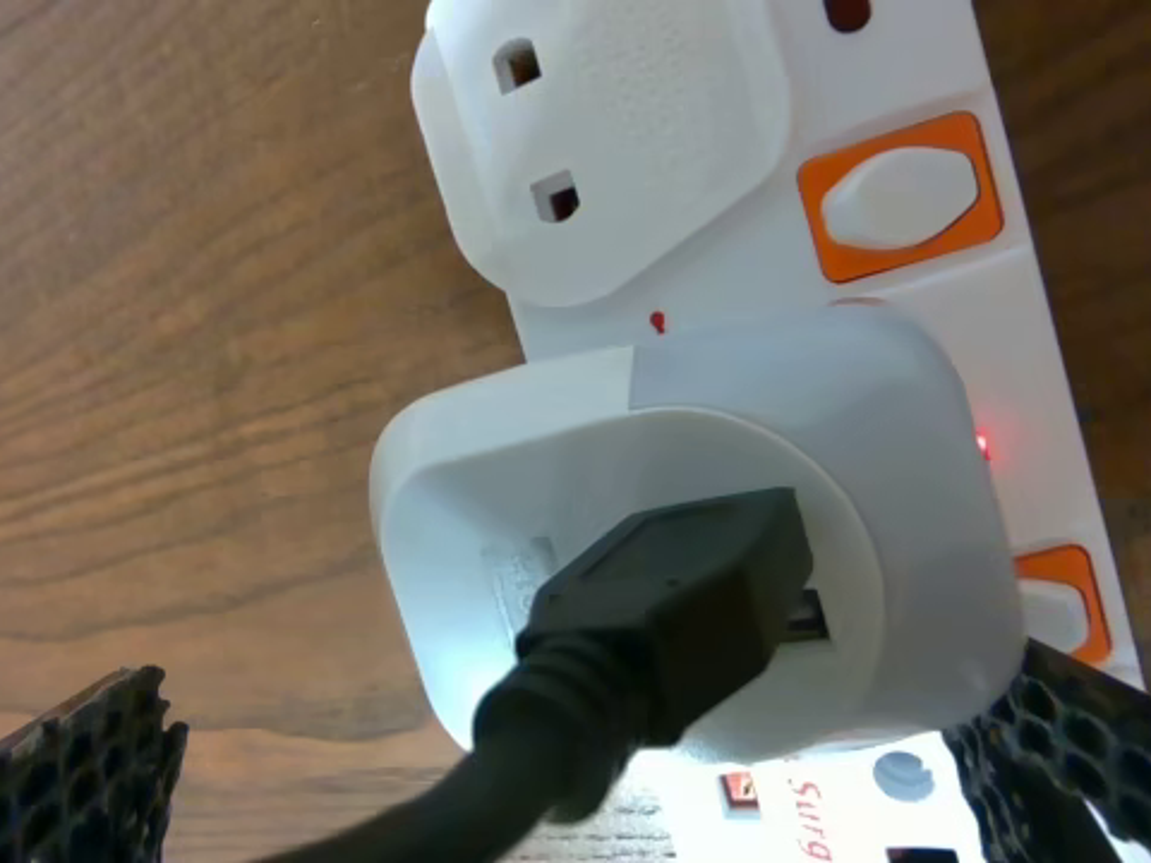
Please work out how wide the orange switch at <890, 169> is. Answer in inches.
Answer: About 0.8 in across.
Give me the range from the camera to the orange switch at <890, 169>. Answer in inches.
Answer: That's 3.5 in.
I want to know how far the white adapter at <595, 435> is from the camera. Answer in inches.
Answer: Maybe 2.9 in.
